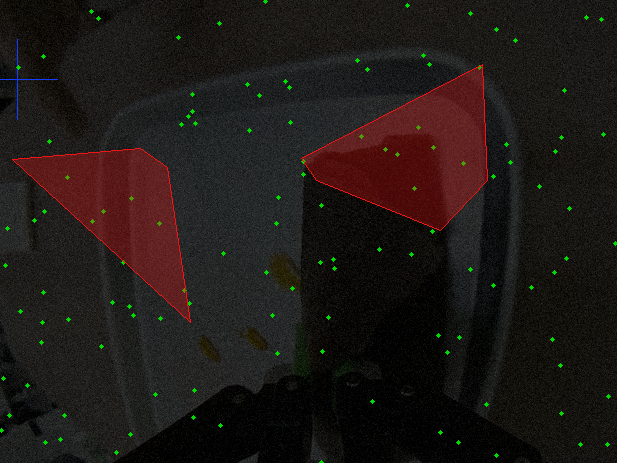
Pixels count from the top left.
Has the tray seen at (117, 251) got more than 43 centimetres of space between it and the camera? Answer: No.
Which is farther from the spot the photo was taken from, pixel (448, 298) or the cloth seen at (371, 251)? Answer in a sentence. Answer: Depth comparison of pixel (448, 298) and the cloth seen at (371, 251): the farther is pixel (448, 298).
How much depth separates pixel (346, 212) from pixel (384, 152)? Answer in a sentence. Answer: The additional distance from the camera to pixel (384, 152), beyond pixel (346, 212), is 2.2 centimetres.
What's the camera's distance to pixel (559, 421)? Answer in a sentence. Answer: The camera is separated from pixel (559, 421) by 14.4 centimetres.
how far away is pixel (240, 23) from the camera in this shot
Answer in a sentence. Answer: The camera sees pixel (240, 23) at a depth of 20.9 centimetres.
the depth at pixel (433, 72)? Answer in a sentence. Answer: Pixel (433, 72) appears at a camera distance of 14.8 centimetres.
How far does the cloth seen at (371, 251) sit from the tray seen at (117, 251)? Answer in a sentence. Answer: In the real scene, the tray seen at (117, 251) and the cloth seen at (371, 251) are separated by 24.2 centimetres, point to point.
